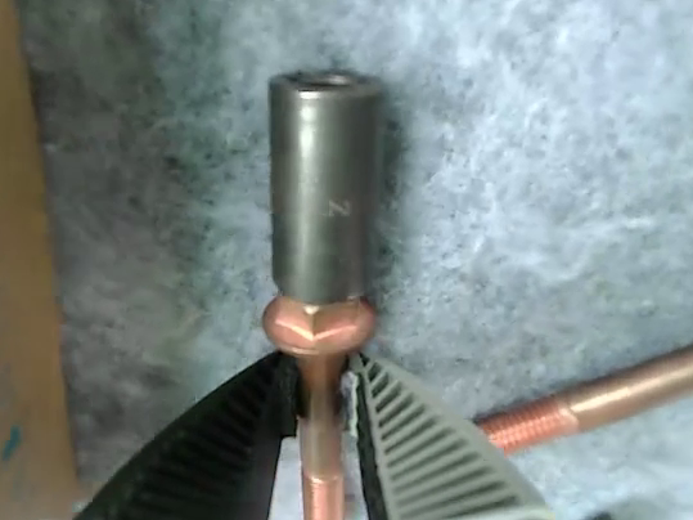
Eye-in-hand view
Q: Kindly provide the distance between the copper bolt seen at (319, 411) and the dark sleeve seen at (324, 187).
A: about 0.049 meters
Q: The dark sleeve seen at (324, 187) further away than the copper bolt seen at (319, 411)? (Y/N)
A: N
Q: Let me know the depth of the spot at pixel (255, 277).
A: about 0.113 meters
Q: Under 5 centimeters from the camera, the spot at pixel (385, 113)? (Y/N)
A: N
